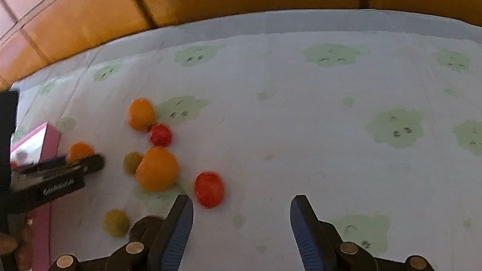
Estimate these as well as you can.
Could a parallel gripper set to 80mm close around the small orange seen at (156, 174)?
Yes
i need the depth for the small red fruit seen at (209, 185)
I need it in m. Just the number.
0.19
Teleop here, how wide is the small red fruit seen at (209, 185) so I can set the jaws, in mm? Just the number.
24
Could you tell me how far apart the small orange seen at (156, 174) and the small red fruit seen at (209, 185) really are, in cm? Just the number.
5
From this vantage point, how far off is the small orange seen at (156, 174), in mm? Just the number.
201
